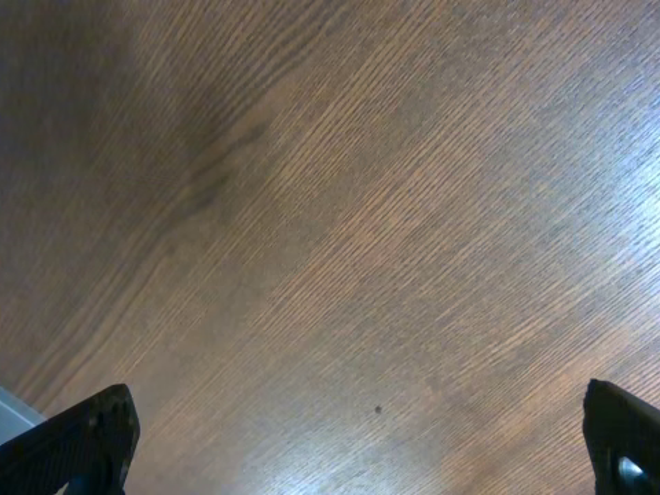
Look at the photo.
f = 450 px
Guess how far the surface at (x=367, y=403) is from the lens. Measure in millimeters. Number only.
286

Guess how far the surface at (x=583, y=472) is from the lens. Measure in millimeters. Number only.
267

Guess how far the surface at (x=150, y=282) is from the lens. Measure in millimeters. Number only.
296

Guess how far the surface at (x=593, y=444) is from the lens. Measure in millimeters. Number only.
85

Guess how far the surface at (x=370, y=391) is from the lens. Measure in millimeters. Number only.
283

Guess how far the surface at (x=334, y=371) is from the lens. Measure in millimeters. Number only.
285

